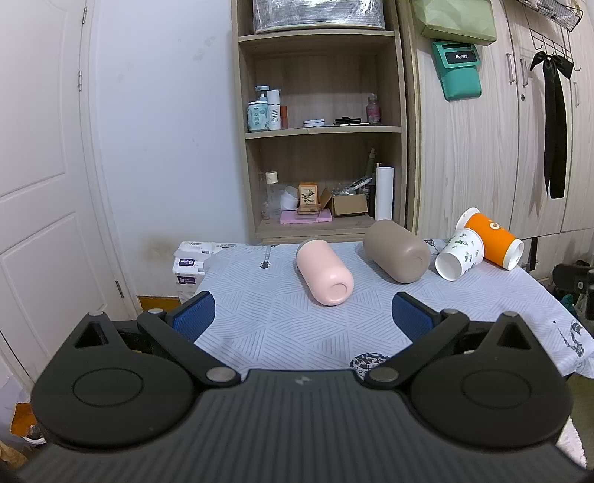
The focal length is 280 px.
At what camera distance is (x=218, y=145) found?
113.2cm

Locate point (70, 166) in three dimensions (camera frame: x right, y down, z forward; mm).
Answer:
(-1060, -293, 927)

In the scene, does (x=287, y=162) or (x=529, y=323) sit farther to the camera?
(x=287, y=162)

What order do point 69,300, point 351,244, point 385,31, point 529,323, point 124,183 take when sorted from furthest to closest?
point 124,183, point 69,300, point 385,31, point 351,244, point 529,323

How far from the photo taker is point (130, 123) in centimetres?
108.7

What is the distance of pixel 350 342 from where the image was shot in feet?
1.028

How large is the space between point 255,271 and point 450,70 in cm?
72.2

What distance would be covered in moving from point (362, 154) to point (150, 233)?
1.090 metres

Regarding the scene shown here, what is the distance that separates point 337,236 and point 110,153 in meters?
1.189

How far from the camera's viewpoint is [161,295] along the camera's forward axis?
1.431 metres

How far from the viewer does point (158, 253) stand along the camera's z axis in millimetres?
1330

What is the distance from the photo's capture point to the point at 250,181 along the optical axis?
0.849 m

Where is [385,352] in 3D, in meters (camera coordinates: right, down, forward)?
(0.100, 0.142, 0.290)

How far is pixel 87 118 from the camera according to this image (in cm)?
99.4

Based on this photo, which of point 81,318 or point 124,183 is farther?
point 124,183

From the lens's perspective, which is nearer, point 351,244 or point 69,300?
point 351,244

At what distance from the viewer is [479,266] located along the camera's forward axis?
44.2cm

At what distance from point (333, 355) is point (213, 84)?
114.4 cm

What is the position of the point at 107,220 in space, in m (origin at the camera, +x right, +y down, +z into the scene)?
(-1.016, -0.047, 1.210)

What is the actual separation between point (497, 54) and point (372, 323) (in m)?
0.897

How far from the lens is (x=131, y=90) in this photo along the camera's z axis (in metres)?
1.028

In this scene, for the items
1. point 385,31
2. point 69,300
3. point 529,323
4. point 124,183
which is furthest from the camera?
point 124,183

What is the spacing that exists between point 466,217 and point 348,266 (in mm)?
266
